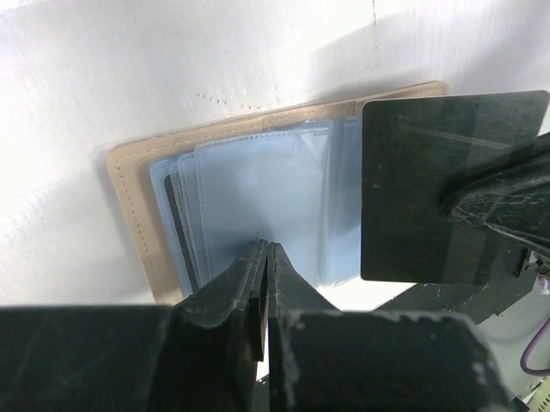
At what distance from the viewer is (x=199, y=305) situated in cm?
7.6

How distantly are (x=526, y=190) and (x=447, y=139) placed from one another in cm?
2.9

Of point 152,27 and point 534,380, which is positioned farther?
point 534,380

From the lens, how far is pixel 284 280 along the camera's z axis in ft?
0.31

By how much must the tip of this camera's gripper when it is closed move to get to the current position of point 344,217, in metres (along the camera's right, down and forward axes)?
(0.038, -0.012, 0.021)

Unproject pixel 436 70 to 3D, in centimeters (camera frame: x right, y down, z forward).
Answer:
(7.7, -6.8, 16.3)

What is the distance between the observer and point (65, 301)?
0.13 metres

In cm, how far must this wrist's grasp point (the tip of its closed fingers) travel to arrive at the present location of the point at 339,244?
4.7

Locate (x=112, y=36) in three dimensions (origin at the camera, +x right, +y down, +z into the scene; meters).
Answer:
(-0.050, -0.052, 0.100)

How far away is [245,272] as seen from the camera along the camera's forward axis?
0.10 meters

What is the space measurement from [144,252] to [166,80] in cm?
6.8

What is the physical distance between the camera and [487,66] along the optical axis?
7.01 inches

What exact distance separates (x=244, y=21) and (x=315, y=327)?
11.3 cm

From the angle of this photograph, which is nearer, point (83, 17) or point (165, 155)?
point (83, 17)

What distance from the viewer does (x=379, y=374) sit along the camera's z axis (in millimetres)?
29

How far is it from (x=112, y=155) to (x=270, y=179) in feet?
0.19

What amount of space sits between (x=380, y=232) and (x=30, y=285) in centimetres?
13.6

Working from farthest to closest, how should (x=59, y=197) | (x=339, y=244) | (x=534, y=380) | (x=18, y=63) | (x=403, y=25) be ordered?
(x=534, y=380) > (x=339, y=244) > (x=403, y=25) > (x=59, y=197) > (x=18, y=63)

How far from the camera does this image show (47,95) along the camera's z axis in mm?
100

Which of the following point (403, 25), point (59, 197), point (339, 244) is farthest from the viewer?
point (339, 244)

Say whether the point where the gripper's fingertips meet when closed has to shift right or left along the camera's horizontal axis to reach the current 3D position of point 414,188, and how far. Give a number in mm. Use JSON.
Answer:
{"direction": "right", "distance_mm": 55}

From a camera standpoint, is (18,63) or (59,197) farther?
(59,197)

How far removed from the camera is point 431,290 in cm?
27.1

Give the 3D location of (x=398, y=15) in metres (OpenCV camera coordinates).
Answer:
(0.050, -0.082, 0.140)

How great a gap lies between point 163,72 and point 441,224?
0.11 meters

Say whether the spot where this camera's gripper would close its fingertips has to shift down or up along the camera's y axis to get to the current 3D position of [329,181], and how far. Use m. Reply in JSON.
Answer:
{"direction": "up", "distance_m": 0.029}

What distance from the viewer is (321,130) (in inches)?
5.53
